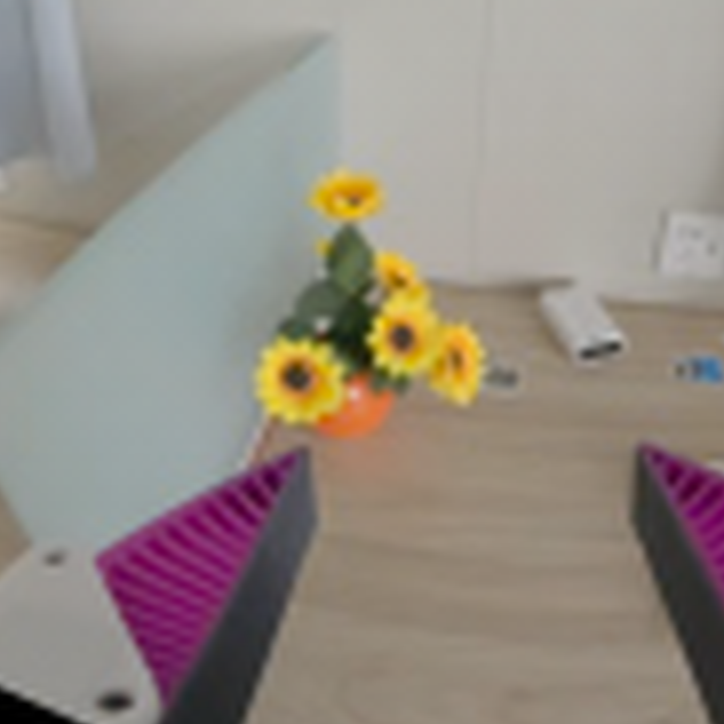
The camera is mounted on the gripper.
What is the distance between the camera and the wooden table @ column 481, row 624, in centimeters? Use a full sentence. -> The estimated depth of the wooden table @ column 481, row 624 from the camera is 54.0 centimeters.
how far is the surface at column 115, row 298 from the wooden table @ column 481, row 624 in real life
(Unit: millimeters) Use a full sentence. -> The 3D distance between the wooden table @ column 481, row 624 and the surface at column 115, row 298 comes to 372 millimeters.
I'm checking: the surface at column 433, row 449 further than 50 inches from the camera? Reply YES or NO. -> NO
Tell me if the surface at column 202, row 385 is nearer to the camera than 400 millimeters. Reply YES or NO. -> NO
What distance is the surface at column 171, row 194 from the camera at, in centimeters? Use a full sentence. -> The estimated depth of the surface at column 171, row 194 from the camera is 44.4 centimeters.
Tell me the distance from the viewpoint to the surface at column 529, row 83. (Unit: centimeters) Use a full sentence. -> The surface at column 529, row 83 lies at roughly 70.7 centimeters from the camera.
